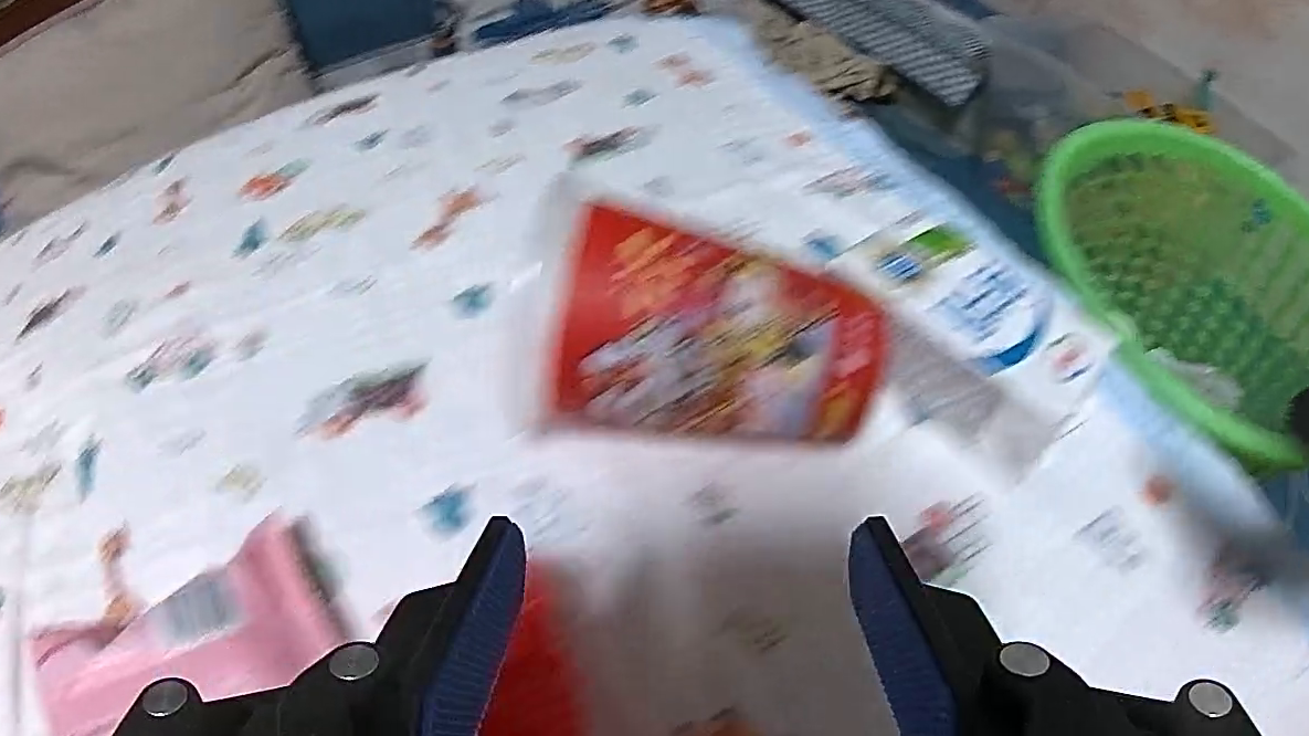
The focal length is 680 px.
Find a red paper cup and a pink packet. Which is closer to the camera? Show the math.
Red paper cup: pixel (707, 332), depth ≈ 20.0 cm
Pink packet: pixel (177, 635), depth ≈ 15.0 cm
Compare the depths: 15.0 < 20.0
Answer: pink packet
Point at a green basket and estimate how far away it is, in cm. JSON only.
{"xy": [1204, 293], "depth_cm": 42.4}
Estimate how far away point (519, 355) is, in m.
0.272
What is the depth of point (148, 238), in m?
0.327
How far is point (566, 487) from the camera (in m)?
0.231
